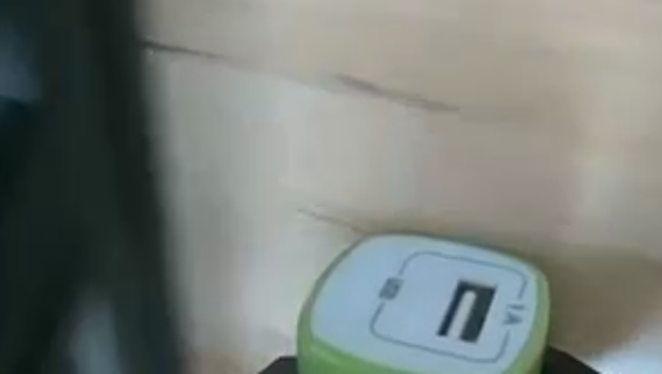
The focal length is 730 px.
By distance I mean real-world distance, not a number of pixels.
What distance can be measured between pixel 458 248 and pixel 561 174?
18mm

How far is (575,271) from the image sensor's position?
0.338ft

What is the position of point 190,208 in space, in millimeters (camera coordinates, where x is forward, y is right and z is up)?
(128, -24, -4)

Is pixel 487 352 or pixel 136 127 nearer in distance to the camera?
pixel 487 352

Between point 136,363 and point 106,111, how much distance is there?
46mm

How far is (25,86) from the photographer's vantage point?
100mm

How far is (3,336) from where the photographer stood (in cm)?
10.2

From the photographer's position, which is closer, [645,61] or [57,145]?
[645,61]

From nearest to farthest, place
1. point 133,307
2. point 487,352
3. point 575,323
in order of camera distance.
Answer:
1. point 487,352
2. point 575,323
3. point 133,307

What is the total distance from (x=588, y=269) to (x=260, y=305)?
0.195 feet

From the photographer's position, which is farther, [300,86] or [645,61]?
[300,86]

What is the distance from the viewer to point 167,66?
0.115 meters

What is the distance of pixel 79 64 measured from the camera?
0.107 meters

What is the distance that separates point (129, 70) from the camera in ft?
0.384

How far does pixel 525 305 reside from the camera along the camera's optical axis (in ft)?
0.307

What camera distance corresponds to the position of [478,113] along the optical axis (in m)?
0.098

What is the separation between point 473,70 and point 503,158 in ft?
0.042

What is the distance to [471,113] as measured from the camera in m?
0.098

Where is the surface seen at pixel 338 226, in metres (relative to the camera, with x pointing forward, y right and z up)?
(0.117, 0.001, -0.006)

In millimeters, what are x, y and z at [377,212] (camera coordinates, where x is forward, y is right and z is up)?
(113, 7, -4)

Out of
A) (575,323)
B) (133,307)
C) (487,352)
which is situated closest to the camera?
(487,352)

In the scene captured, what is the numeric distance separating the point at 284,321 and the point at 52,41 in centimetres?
6.1
